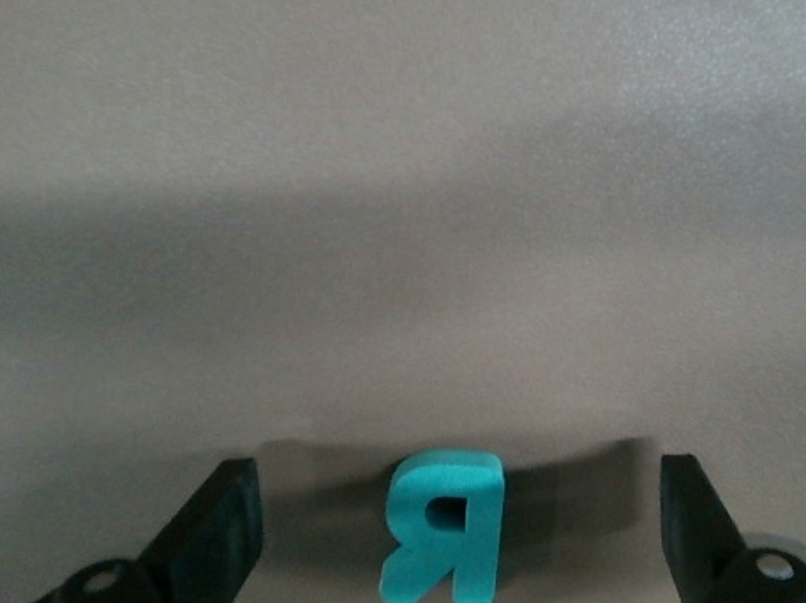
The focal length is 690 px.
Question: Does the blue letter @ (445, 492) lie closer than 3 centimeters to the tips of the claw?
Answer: yes

